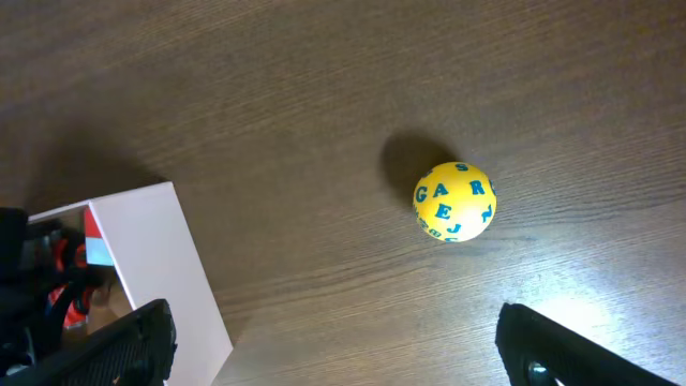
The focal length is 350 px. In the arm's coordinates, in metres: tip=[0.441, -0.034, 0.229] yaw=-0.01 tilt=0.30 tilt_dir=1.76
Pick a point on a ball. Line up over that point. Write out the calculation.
Ball: pixel (453, 205)
Where the gripper would land: (356, 196)
Offset right in the picture ≈ 0.074 m
Offset up in the picture ≈ 0.004 m
Picture right, in the arm's axes = (cos(yaw), sin(yaw)) = (cos(-0.01), sin(-0.01)) = (1.000, -0.010)
Picture up, in the arm's axes = (-sin(yaw), cos(yaw)) = (0.010, 1.000)
Move = offset right × picture right + offset up × picture up = 0.074 × (1.000, -0.010) + 0.004 × (0.010, 1.000) = (0.074, 0.003) m
New position = tip + move = (0.441, -0.034) + (0.074, 0.003) = (0.515, -0.031) m
Distance to move = √(0.074² + 0.003²) = 0.074 m
Lined up to begin with (within 0.02 m)? 0.074 ≥ 0.02, so no
